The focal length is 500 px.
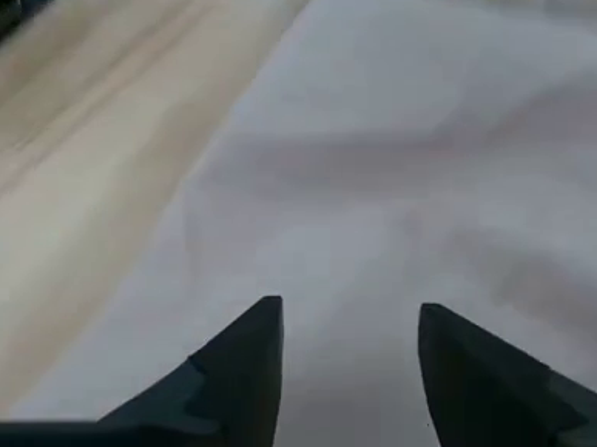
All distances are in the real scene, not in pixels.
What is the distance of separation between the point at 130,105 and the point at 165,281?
0.289ft

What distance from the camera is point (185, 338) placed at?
0.16m

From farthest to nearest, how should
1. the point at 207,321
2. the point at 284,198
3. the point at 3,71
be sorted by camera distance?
the point at 3,71
the point at 284,198
the point at 207,321

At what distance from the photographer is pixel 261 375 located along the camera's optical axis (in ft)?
0.25

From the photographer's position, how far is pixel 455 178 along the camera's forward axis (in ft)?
0.64

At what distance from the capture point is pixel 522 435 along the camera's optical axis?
0.06 metres

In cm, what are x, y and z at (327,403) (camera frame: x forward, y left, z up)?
(15.0, -0.9, -5.5)

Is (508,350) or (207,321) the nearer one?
(508,350)

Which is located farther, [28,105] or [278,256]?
[28,105]

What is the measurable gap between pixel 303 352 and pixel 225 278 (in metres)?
0.04

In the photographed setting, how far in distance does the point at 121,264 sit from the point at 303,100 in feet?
0.34

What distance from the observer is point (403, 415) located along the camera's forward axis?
0.487 feet

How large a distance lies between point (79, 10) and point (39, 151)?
9.1 centimetres

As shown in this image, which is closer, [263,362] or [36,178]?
[263,362]

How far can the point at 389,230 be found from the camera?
0.18 meters

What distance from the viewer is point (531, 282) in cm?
17.2

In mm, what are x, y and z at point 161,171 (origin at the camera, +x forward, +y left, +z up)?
(198, 54, 20)

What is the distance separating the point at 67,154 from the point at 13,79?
0.183 feet

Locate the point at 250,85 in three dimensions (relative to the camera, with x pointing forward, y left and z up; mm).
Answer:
(224, 21, 61)

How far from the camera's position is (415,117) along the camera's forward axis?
21.3cm

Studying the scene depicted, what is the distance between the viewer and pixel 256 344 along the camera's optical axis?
0.08 meters

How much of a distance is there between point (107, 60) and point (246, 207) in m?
0.11

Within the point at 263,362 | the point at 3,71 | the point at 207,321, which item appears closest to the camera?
the point at 263,362
